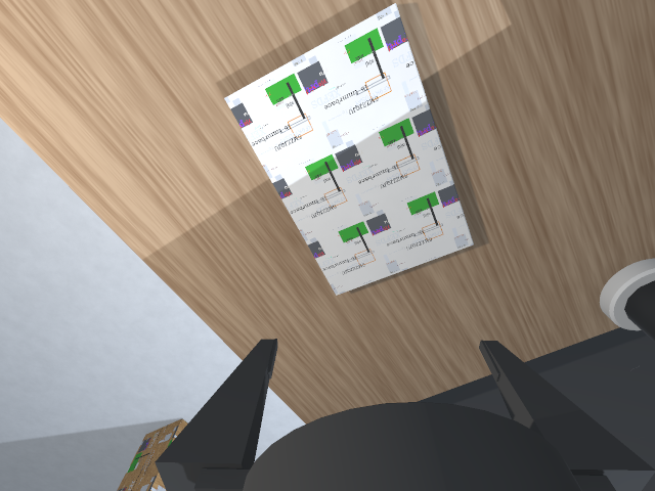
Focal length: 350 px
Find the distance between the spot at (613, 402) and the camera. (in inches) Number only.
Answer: 21
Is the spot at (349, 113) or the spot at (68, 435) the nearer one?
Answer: spot at (349, 113)
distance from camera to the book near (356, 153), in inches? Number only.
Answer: 13
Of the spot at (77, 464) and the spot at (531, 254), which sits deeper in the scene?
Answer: spot at (77, 464)
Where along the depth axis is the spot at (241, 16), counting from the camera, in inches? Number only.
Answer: 12
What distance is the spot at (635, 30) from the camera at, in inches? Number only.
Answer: 11
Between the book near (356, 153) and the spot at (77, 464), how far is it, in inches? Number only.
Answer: 98
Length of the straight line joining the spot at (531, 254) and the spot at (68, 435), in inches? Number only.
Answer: 91
